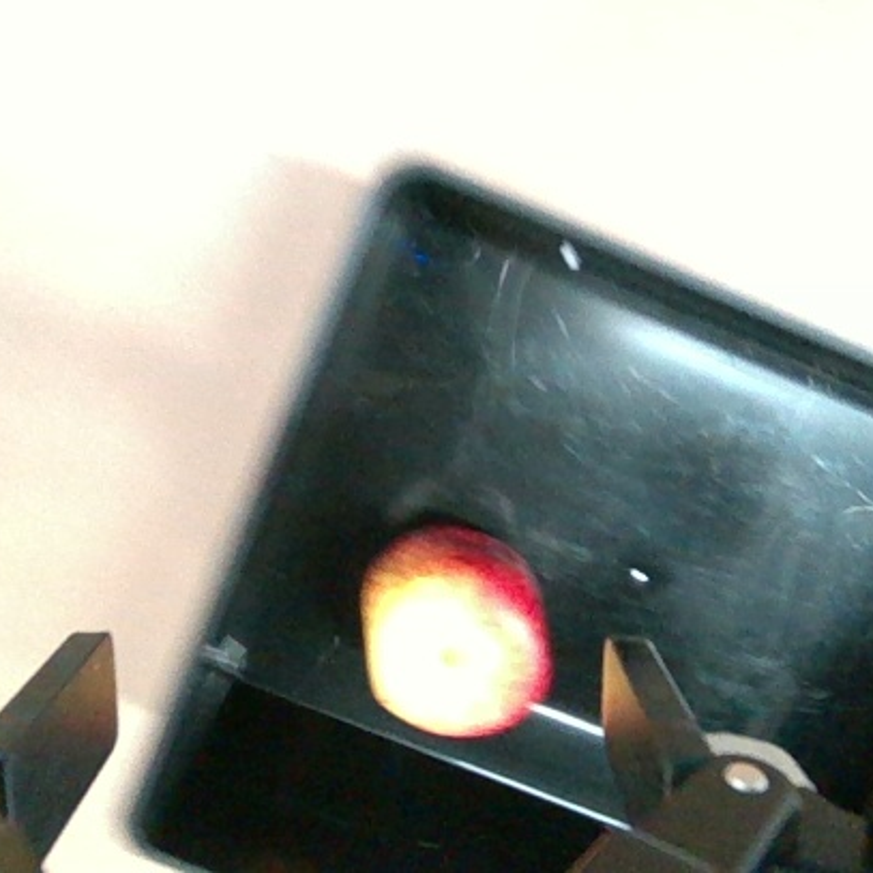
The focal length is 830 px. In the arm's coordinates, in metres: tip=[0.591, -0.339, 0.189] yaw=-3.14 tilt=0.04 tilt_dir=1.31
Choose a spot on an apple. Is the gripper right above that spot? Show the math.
Apple: at (455, 627)
Spot straight below the gripper: (392, 459)
Error right in the image ≈ 0.024 m
Error up in the image ≈ -0.045 m
Image right, in the arm's axes = (cos(yaw), sin(yaw)) = (cos(-3.14), sin(-3.14)) = (-1.000, -0.002)
Image up, in the arm's axes = (-sin(yaw), cos(yaw)) = (0.002, -1.000)
Move = error right · image right + error up · image up = 0.024 · (-1.000, -0.002) + (-0.045) · (0.002, -1.000) = (-0.024, 0.045) m
Target = tip + move = (0.591, -0.339) + (-0.024, 0.045) = (0.567, -0.294) m
Length of the move = √((-0.024)² + 0.045²) = 0.051 m
Lined up (within 0.02 m)? 0.051 ≥ 0.02, so no
